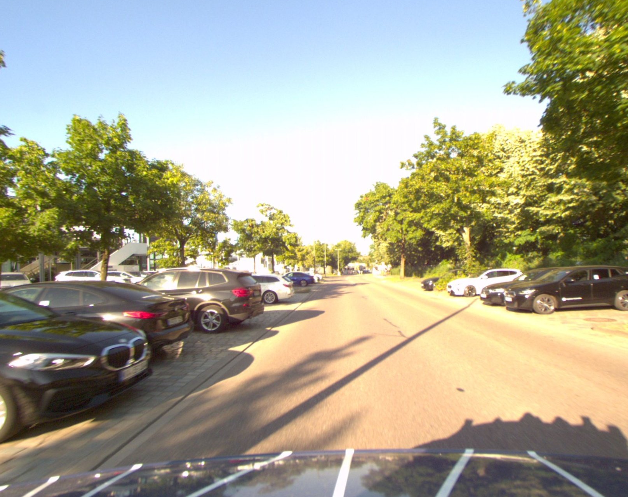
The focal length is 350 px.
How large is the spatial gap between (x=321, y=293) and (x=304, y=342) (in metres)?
16.5

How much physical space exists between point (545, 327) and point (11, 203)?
1991 cm

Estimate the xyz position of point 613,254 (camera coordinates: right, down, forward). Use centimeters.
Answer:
(1568, 28, 1692)

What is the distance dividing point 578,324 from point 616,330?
4.63 ft

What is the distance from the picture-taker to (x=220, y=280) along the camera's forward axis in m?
9.22

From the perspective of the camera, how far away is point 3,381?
11.2ft

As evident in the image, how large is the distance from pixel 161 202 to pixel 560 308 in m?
15.9

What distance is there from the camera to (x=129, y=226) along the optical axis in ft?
50.2

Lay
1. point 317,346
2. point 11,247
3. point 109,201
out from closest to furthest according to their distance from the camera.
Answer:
point 317,346 → point 109,201 → point 11,247

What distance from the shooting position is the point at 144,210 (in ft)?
49.1

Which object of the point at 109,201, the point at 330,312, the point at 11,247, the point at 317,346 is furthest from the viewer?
the point at 11,247

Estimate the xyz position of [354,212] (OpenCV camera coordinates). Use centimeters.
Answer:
(616, -511, 5109)

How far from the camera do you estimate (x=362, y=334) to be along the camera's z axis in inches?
345

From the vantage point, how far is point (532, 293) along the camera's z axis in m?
10.8

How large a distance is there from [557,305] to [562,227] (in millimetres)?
10010

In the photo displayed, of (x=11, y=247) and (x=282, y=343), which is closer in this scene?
(x=282, y=343)

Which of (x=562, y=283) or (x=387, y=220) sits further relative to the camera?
(x=387, y=220)

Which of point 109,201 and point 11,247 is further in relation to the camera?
point 11,247

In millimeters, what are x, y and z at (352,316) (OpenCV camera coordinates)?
(1442, 2420, 12339)

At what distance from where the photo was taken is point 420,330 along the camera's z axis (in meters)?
9.07

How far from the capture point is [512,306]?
38.2 ft

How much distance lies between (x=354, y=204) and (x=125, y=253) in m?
27.5

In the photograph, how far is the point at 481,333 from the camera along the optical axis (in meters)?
8.67
